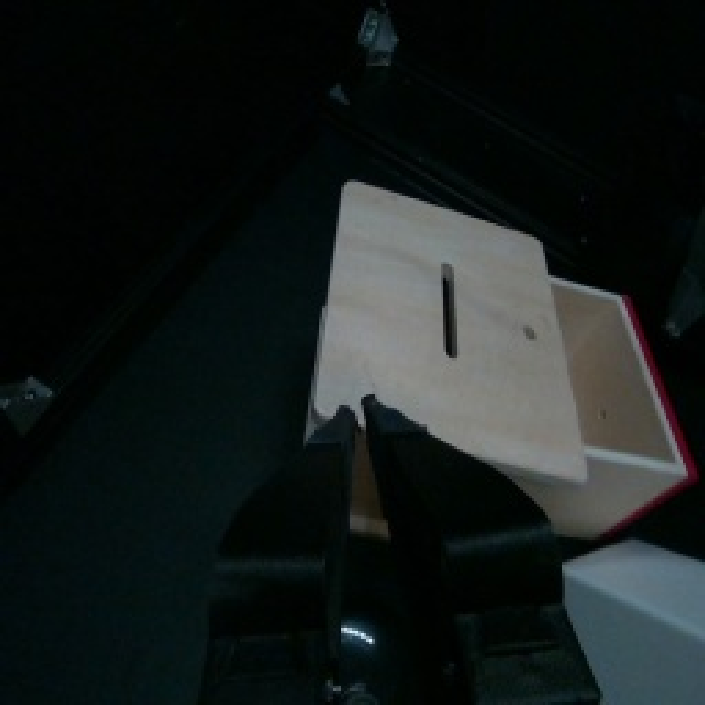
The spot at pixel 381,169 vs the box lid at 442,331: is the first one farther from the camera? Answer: yes
